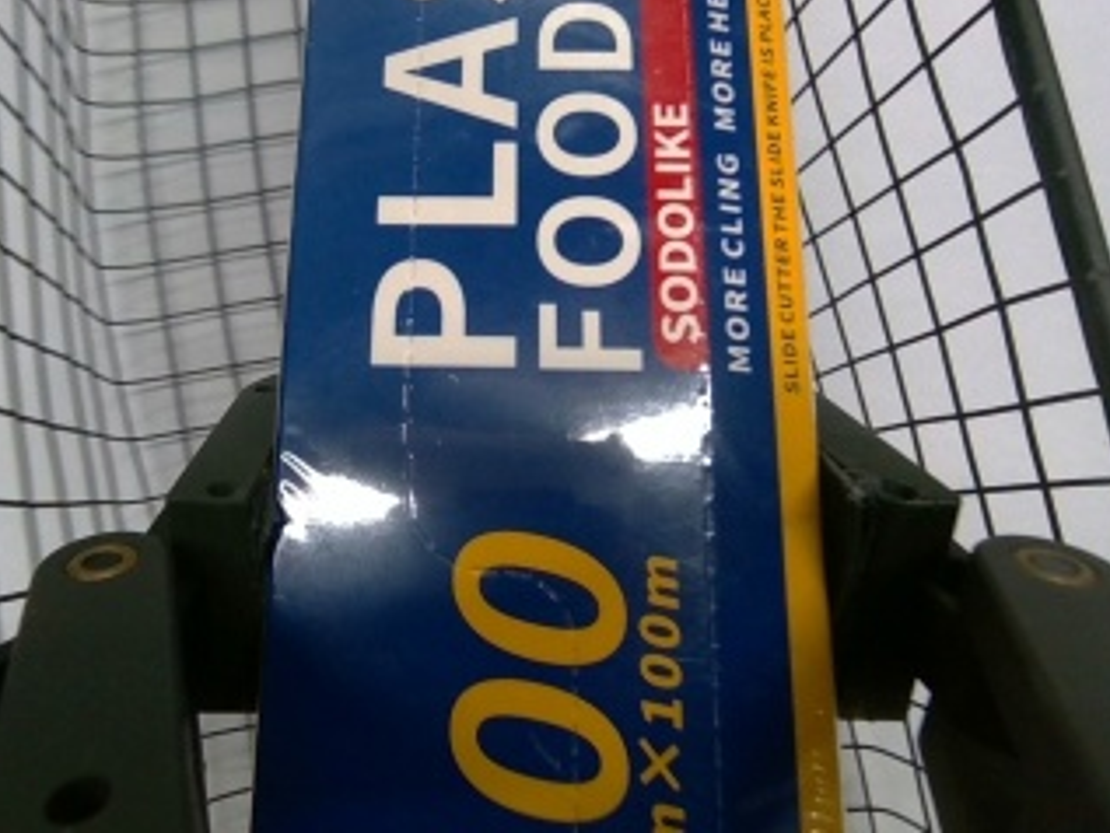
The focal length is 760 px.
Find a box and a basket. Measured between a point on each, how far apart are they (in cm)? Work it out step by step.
Box: at (544, 414), depth ≈ 7.6 cm
Basket: at (106, 257), depth ≈ 17.9 cm
Offset in the image plane ≈ 9.7 cm
Depth offset = 17.9 - 7.6 = 10.3 cm
Distance = √(offset in the image plane² + depth offset²) = √(9.7² + 10.3²) = 14.1 cm
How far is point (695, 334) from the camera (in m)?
0.077
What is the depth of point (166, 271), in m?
0.179
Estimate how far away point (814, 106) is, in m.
0.186
